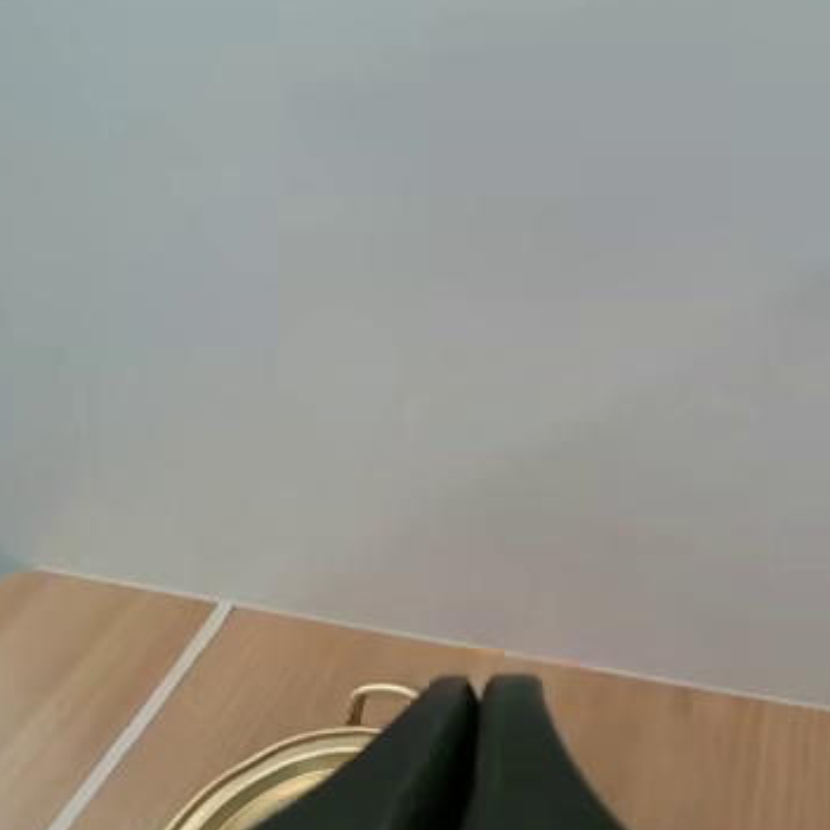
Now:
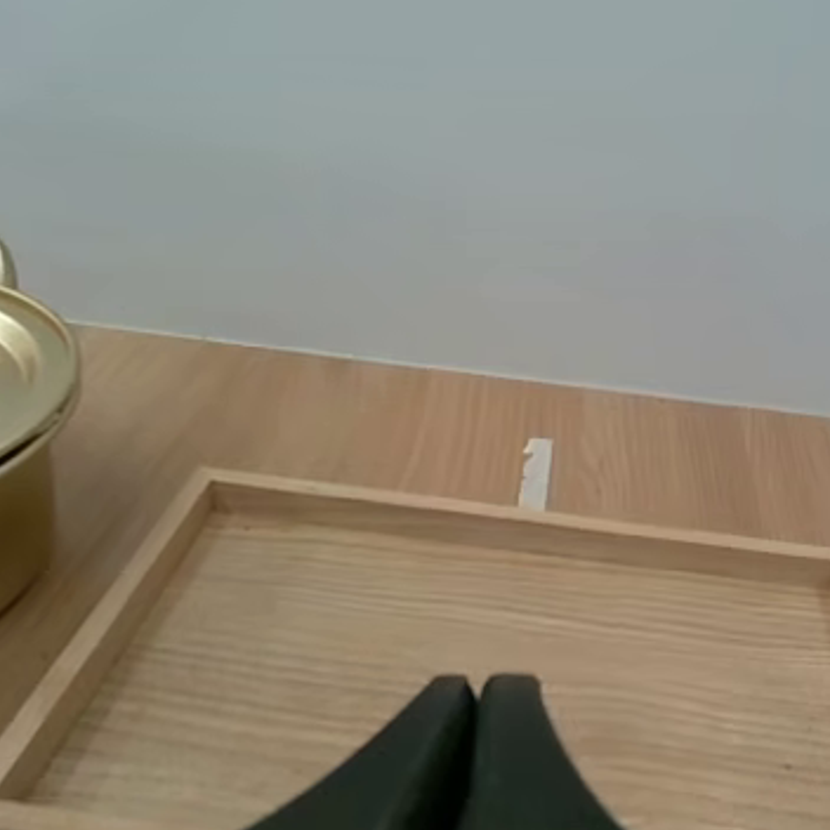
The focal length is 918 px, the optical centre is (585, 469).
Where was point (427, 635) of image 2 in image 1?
out of view
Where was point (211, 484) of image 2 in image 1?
out of view
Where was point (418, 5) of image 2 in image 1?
[745, 467]
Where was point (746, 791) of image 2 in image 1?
out of view
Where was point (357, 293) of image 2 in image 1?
[697, 645]
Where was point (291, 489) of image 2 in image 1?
out of view
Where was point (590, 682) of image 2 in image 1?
out of view
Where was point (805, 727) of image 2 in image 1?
out of view
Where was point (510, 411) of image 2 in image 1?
out of view
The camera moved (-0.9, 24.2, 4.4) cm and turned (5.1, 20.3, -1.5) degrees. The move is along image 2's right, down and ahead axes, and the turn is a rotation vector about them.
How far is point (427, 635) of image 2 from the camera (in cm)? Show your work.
Same point in image 1: out of view, so can't triangulate
Depth by eye ≈ 31.6 cm
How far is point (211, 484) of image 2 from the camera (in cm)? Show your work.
Same point in image 1: out of view, so can't triangulate
Depth by eye ≈ 34.8 cm
